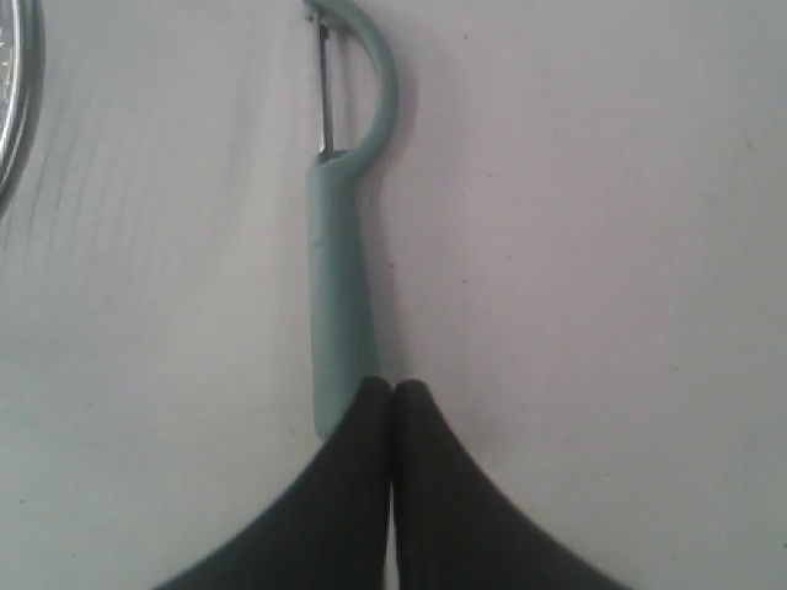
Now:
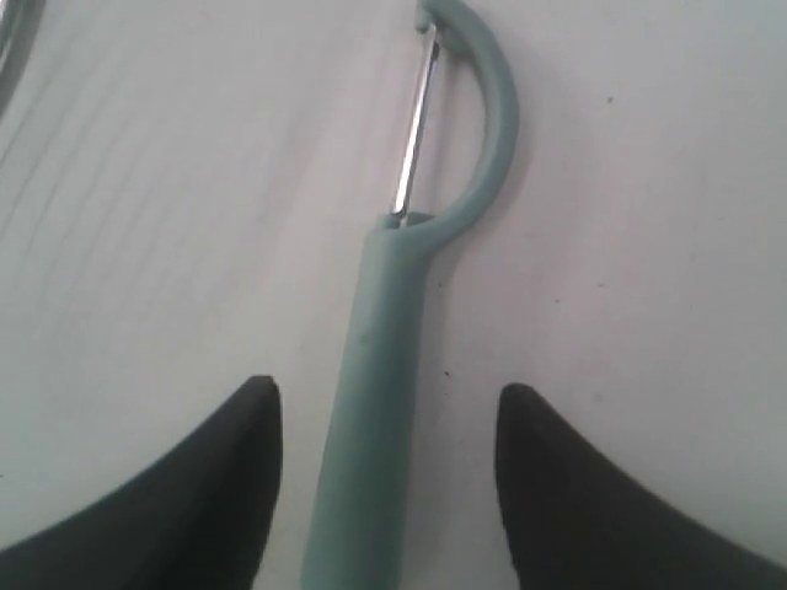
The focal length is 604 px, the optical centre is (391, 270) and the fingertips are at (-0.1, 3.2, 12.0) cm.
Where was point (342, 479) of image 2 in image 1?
[325, 344]
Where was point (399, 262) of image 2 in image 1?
[333, 184]
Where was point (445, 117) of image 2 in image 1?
[346, 81]
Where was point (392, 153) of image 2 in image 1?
[312, 113]
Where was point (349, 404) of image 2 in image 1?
[318, 292]
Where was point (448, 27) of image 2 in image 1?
[328, 12]
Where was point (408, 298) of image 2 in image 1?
[347, 210]
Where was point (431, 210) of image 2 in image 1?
[350, 147]
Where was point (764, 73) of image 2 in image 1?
out of view
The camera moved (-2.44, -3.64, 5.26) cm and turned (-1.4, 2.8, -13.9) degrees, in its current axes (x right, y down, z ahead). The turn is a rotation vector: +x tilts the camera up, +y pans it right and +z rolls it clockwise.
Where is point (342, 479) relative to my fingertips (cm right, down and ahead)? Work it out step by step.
Same point in image 1: (325, 344)
Lens distortion: small
Corrected for the turn = (325, 344) rotated by (1.4, -2.8, 13.9) degrees = (281, 308)
Disparity in y = 308 − 479 = -171 px
Pixels from centre = 308 − 270 = 38 px
Depth = (focal length × move down − pixels from centre × move ahead) / disparity = (604 × (-3.64) − 38 × 5.26) / (-171) = (-2198.56 − 199.88) / (-171) = -2398.44 / (-171) = 14.0 cm
Right of the camera = (x − centre x) × depth / focal length = (342 − 391) × 14.0 / 604 = -1.1 cm
Down from the camera = (y − centre y) × depth / focal length = (479 − 270) × 14.0 / 604 = 4.8 cm
Offset = (right, down, depth) − fingertips = (-1.1, 4.8, 14.0) − (-0.1, 3.2, 12.0) = (-1.0, 1.6, 2.0) cm
Would closing now pinch that exact spot? no
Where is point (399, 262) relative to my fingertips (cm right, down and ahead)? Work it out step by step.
Same point in image 1: (333, 184)
Lens distortion: small
Corrected for the turn = (333, 184) rotated by (1.4, -2.8, 13.9) degrees = (327, 153)
Disparity in y = 153 − 262 = -109 px
Pixels from centre = 153 − 270 = -117 px
Depth = (focal length × move down − pixels from centre × move ahead) / disparity = (604 × (-3.64) − (-117) × 5.26) / (-109) = (-2198.56 − (-615.42)) / (-109) = -1583.14 / (-109) = 14.5 cm
Right of the camera = (x − centre x) × depth / focal length = (399 − 391) × 14.5 / 604 = 0.2 cm
Down from the camera = (y − centre y) × depth / focal length = (262 − 270) × 14.5 / 604 = -0.2 cm
Offset = (right, down, depth) − fingertips = (0.2, -0.2, 14.5) − (-0.1, 3.2, 12.0) = (0.3, -3.4, 2.5) cm
Would closing now pinch that exact spot? no
